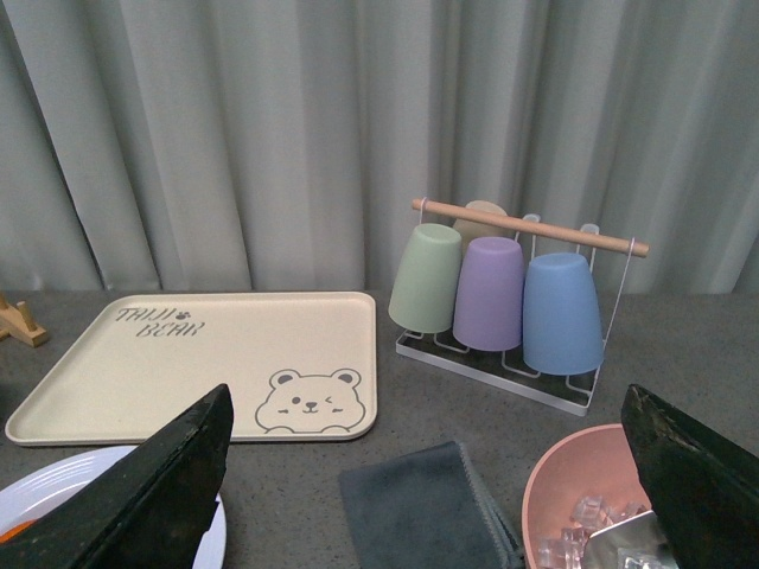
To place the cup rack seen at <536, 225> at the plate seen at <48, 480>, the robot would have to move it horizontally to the left in the image.
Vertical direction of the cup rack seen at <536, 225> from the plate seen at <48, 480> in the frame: up
